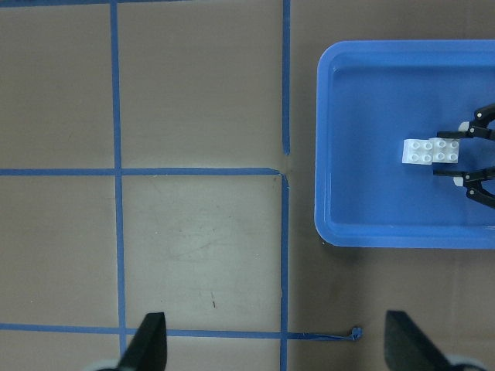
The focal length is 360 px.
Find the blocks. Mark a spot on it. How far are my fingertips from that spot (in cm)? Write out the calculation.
Where the fingertips would meet: pixel (277, 315), depth ≈ 16.0 cm
Blocks: pixel (431, 152), depth ≈ 47.2 cm
Ahead = object depth - fingertip depth = 47.2 - 16.0 = 31.2 cm
Right of the fingertips ≈ 22.7 cm
Down from the fingertips ≈ -10.3 cm
Distance = √(ahead² + right² + down²) = √(31.2² + 22.7² + (-10.3)²) = 39.9 cm
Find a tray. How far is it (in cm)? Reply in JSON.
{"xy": [325, 155], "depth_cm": 47.1}
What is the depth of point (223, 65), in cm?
50.0
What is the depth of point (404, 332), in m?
0.13
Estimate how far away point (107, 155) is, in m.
0.52
